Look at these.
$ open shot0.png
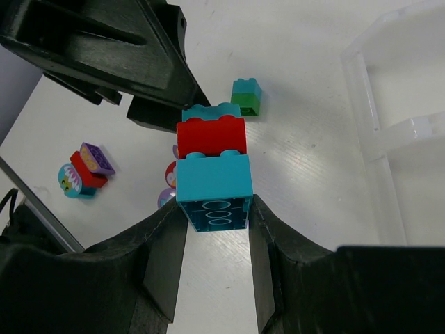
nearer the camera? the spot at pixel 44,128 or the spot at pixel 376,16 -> the spot at pixel 376,16
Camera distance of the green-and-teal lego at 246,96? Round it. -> roughly 35 centimeters
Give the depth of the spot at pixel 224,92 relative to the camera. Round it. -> roughly 40 centimeters
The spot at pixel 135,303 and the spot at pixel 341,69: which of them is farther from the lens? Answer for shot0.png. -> the spot at pixel 341,69
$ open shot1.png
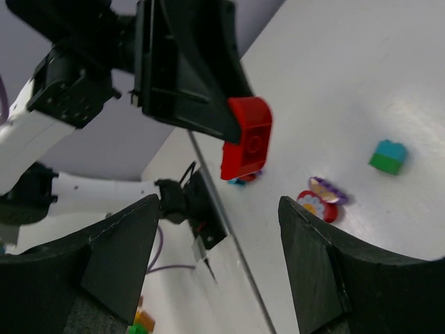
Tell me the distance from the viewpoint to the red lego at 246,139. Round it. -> roughly 20 centimeters
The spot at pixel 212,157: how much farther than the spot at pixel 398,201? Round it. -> roughly 32 centimeters
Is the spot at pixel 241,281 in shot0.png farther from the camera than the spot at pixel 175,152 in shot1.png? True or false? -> false
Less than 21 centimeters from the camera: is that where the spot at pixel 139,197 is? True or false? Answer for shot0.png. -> false
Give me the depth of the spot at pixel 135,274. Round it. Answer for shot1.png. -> roughly 11 centimeters
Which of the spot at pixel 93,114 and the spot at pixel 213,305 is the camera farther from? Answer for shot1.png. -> the spot at pixel 213,305
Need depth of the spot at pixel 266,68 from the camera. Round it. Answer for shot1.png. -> roughly 63 centimeters
